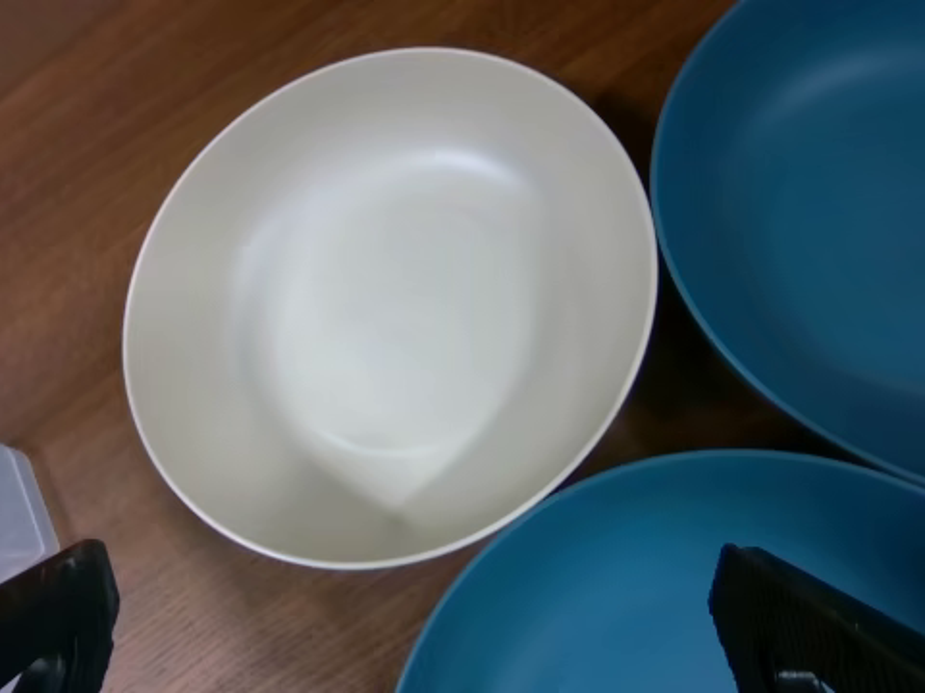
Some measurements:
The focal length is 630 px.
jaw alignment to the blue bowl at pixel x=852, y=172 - right: 164 millimeters / up: 32 millimeters
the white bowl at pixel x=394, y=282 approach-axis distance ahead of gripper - 192 millimeters
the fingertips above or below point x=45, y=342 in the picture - below
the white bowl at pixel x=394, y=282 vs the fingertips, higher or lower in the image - higher
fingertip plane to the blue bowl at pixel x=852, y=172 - 178 millimeters
